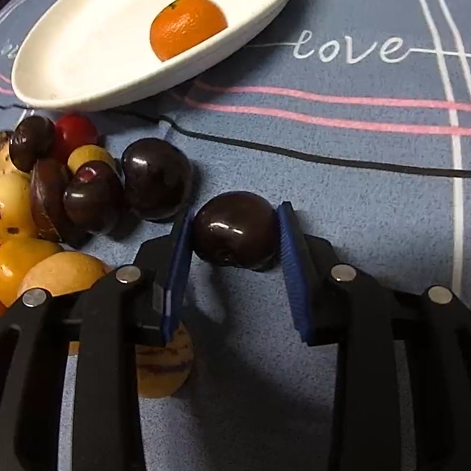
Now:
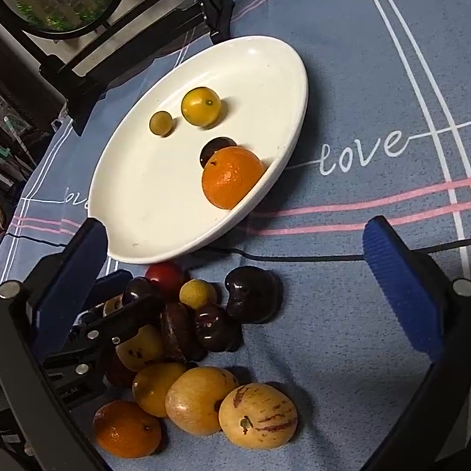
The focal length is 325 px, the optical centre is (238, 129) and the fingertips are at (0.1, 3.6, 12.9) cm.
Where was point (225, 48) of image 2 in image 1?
out of view
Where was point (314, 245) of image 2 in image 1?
[267, 131]
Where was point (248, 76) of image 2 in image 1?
out of view
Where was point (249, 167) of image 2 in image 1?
[211, 16]
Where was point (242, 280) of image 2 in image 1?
[150, 155]
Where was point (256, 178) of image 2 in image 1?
[214, 30]
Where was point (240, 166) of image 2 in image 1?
[203, 12]
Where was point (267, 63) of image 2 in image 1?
out of view
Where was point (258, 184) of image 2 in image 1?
[214, 38]
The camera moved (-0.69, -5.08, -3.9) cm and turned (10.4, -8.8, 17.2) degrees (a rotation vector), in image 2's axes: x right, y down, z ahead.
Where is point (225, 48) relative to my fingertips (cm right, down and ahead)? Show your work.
Same point in image 1: out of view, so can't triangulate
Depth by eye ≈ 35.6 cm
Right of the camera ≈ -1.3 cm
Down from the camera ≈ -9.1 cm
From the fingertips = (right, down, depth) - fingertips = (-1.3, -9.1, 35.6) - (0.1, 3.6, 12.9) = (-1.4, -12.7, 22.7) cm
Between the fingers? no
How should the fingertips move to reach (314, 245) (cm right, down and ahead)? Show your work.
Same point in image 1: (267, 131)
Lens distortion: too large to triangulate
Depth by eye ≈ 18.5 cm
Right of the camera ≈ 4.7 cm
Down from the camera ≈ 7.0 cm
From the fingertips = (right, down, depth) - fingertips = (4.7, 7.0, 18.5) - (0.1, 3.6, 12.9) = (4.6, 3.4, 5.6) cm
Between the fingers? no
